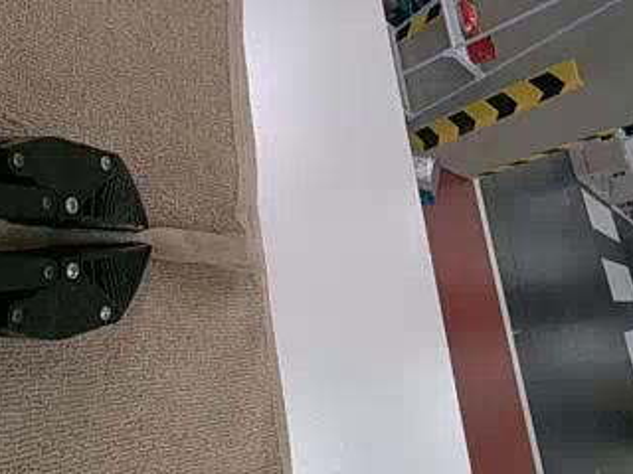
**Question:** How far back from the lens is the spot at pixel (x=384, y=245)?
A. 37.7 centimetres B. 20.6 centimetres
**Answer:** A

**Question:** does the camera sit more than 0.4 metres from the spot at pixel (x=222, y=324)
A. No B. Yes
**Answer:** A

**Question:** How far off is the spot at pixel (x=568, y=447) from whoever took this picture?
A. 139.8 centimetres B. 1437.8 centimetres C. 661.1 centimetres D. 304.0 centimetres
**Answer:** D

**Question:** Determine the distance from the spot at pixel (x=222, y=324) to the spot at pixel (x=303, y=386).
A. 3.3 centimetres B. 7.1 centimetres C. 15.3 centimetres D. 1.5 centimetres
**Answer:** B

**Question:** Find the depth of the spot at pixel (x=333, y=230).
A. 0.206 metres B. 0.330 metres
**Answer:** B

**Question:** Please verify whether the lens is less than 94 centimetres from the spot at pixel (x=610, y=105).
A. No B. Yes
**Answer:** A

